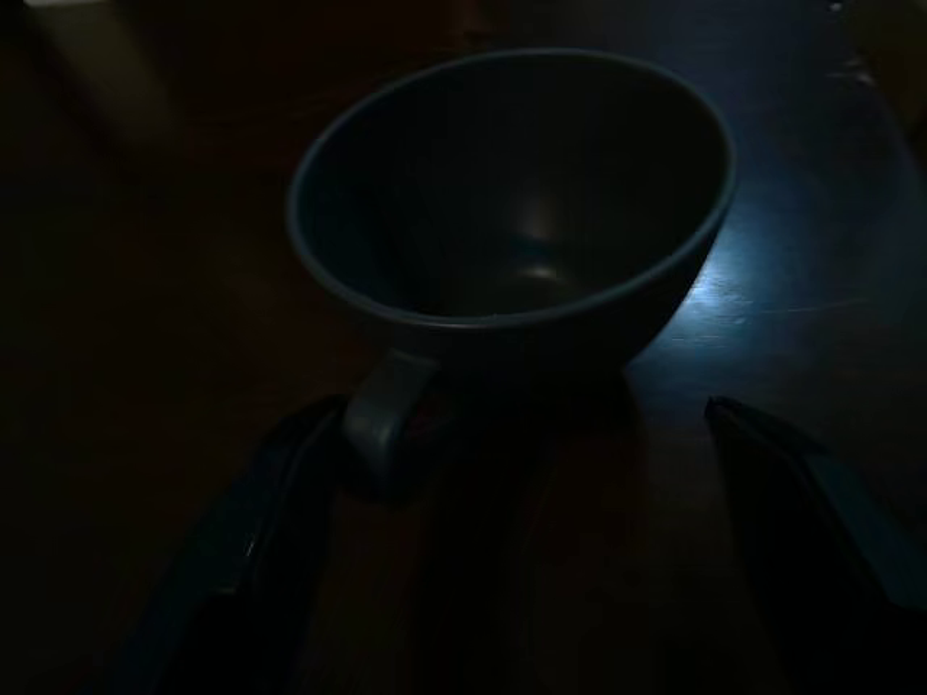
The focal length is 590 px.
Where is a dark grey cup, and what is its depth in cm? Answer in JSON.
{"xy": [513, 230], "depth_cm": 17.0}
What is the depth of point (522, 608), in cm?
12.6
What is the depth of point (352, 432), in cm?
9.9
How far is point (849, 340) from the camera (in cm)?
15.6
